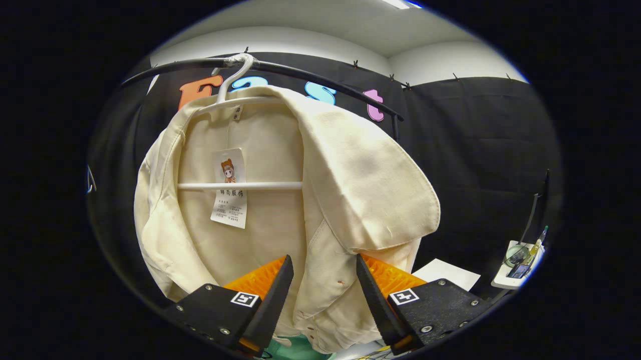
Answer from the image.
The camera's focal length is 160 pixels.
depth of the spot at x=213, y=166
Around 155 mm
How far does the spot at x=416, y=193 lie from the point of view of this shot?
Around 108 mm
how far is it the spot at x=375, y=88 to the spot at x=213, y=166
Around 1269 mm
